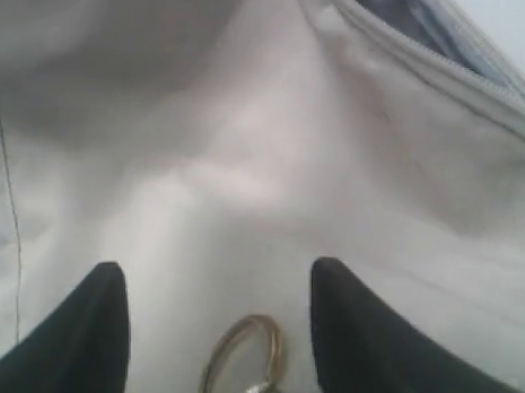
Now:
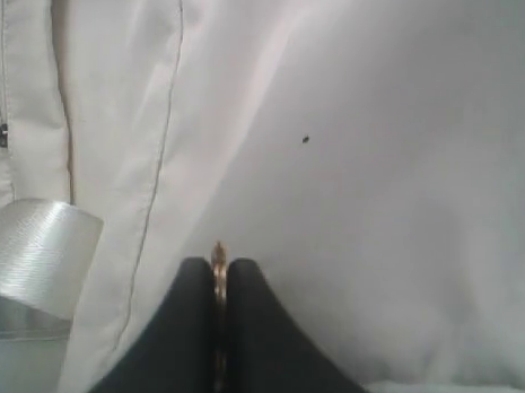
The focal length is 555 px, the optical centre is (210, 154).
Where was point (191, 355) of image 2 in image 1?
on the gripper
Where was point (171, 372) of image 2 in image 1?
on the gripper
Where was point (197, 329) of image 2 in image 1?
on the gripper
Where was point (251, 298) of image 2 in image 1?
on the gripper
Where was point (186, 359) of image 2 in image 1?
on the gripper
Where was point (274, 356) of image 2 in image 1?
on the gripper
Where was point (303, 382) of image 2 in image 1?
on the gripper
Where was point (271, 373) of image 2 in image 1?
on the gripper
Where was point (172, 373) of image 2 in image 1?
on the gripper
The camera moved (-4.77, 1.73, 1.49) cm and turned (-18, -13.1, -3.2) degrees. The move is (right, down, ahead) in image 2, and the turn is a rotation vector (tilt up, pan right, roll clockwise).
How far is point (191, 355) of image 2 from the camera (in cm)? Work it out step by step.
Same point in image 1: it moves with the camera, so can't triangulate
Depth ≈ 8.1 cm
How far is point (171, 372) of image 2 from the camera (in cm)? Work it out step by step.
Same point in image 1: it moves with the camera, so can't triangulate
Depth ≈ 7.7 cm
